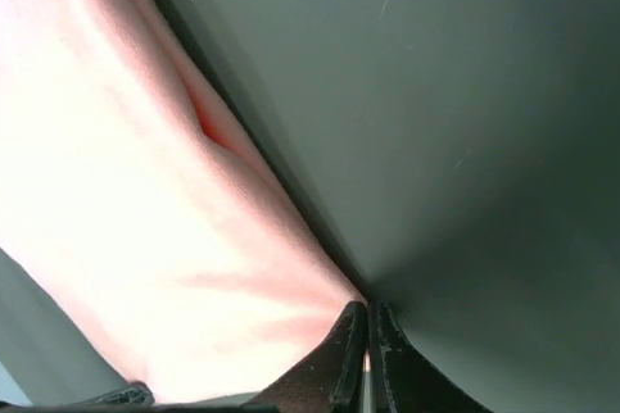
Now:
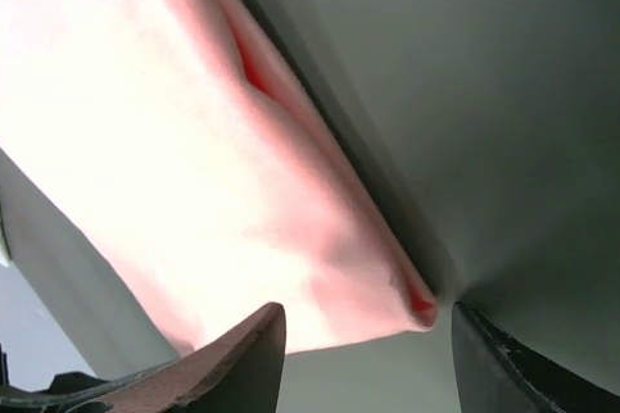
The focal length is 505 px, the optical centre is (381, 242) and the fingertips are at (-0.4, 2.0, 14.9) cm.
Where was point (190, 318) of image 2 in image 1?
[136, 354]
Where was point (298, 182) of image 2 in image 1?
[256, 228]
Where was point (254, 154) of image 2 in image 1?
[214, 204]
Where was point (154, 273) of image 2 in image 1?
[99, 310]
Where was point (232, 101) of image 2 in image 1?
[192, 156]
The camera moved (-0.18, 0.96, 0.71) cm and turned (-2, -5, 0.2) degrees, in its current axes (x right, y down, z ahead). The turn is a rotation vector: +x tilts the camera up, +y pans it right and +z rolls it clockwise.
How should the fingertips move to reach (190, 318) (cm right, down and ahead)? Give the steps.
In image 1: (136, 354)
Lens distortion: small
Without the rotation = (136, 354) rotated by (2, 5, -0.2) degrees = (190, 333)
Disparity in y = 333 - 318 = 15 px
Pixels from centre = 333 - 242 = 91 px
Depth = (focal length * move down - pixels from centre * move ahead) / disparity = (505 * 0.96 - 91 * 0.71) / 15 = (484.8 - 64.61) / 15 = 420.19 / 15 = 28.0 cm
Right of the camera = (x - centre x) * depth / focal length = (190 - 381) * 28.0 / 505 = -10.6 cm
Down from the camera = (y - centre y) * depth / focal length = (318 - 242) * 28.0 / 505 = 4.2 cm
From the fingertips = (right, down, depth) - fingertips = (-10.6, 4.2, 28.0) - (-0.4, 2.0, 14.9) = (-10.2, 2.2, 13.1) cm
Between the fingers? no
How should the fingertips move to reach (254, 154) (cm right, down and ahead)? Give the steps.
In image 1: (214, 204)
Lens distortion: small
Without the rotation = (214, 204) rotated by (2, 5, -0.2) degrees = (261, 188)
Disparity in y = 188 - 154 = 34 px
Pixels from centre = 188 - 242 = -54 px
Depth = (focal length * move down - pixels from centre * move ahead) / disparity = (505 * 0.96 - (-54) * 0.71) / 34 = (484.8 - (-38.34)) / 34 = 523.14 / 34 = 15.4 cm
Right of the camera = (x - centre x) * depth / focal length = (254 - 381) * 15.4 / 505 = -3.9 cm
Down from the camera = (y - centre y) * depth / focal length = (154 - 242) * 15.4 / 505 = -2.7 cm
From the fingertips = (right, down, depth) - fingertips = (-3.9, -2.7, 15.4) - (-0.4, 2.0, 14.9) = (-3.5, -4.7, 0.5) cm
Between the fingers? no
